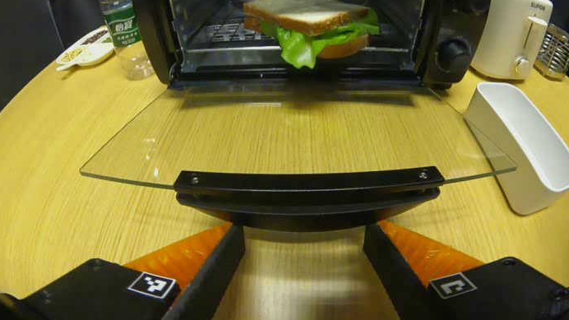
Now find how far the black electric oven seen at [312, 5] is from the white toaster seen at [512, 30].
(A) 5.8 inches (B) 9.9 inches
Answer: (B)
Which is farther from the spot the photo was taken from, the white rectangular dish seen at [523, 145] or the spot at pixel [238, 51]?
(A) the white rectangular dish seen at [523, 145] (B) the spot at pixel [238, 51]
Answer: (B)
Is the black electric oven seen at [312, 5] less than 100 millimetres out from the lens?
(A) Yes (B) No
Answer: (B)
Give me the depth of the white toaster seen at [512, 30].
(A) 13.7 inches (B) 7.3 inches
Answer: (B)
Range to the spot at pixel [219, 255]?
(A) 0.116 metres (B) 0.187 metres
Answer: (A)
